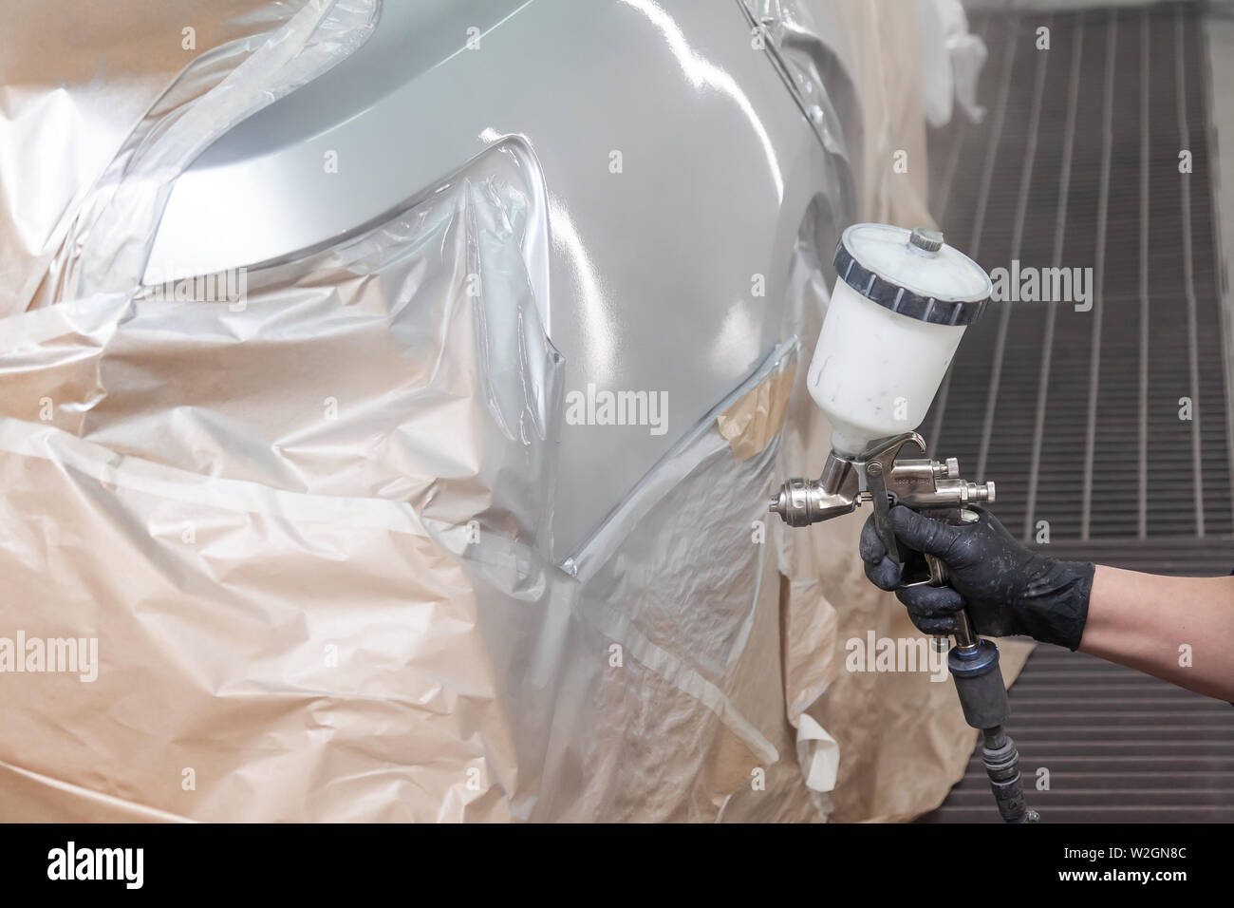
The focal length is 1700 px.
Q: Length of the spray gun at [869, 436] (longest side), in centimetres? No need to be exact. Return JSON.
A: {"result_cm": 36}
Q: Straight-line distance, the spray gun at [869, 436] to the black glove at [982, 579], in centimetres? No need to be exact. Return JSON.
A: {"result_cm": 16}
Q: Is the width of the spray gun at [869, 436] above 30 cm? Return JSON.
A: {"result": false}
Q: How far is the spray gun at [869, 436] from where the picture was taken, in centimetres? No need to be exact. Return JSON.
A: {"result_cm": 103}
